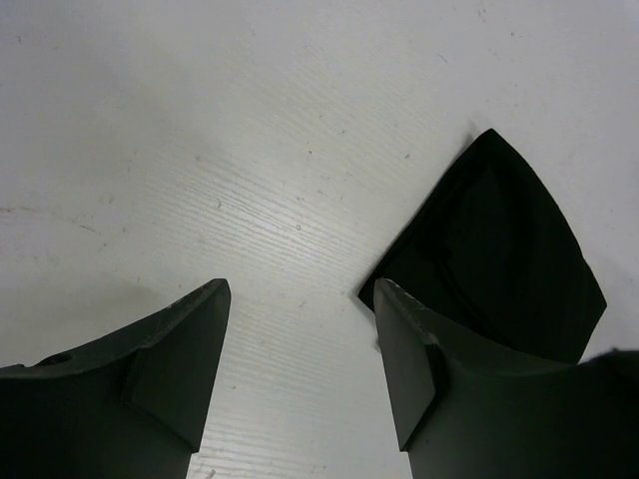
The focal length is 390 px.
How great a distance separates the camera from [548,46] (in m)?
0.365

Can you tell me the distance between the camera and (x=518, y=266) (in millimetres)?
301

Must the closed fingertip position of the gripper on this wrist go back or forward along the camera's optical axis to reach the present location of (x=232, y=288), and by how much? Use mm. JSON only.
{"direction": "forward", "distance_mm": 59}

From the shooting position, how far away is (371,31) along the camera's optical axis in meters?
0.257

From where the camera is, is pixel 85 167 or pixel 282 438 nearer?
pixel 85 167

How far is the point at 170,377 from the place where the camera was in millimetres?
91

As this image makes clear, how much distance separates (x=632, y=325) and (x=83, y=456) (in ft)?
1.876

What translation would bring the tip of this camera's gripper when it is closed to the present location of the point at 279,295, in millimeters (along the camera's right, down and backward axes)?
(-14, 12, -73)

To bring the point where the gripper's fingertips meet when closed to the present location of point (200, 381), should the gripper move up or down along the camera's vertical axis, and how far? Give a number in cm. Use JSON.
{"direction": "down", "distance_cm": 2.4}

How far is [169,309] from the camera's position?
10.9cm

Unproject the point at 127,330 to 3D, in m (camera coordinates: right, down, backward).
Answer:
(-0.045, 0.021, -0.094)

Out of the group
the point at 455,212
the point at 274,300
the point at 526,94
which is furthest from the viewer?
the point at 526,94

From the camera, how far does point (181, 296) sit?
0.195 meters

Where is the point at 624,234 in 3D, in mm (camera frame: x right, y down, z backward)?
(360, -13, -444)

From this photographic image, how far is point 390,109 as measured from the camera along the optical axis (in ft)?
0.870

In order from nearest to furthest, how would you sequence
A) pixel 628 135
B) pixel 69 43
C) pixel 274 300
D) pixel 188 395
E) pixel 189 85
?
pixel 188 395, pixel 69 43, pixel 189 85, pixel 274 300, pixel 628 135

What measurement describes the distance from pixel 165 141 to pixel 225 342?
10.8 cm

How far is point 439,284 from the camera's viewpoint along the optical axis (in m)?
0.275

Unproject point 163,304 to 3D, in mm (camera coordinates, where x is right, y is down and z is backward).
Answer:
(-73, 29, -191)

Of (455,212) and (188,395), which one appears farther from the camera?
(455,212)

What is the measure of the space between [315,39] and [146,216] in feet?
0.478

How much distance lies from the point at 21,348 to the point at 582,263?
39.8 centimetres

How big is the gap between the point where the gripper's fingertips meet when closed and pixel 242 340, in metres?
0.078

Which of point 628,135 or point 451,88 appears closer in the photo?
point 451,88

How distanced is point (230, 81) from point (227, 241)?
3.40 inches

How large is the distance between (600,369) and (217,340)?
118mm

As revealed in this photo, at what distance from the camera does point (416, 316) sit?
0.334 feet
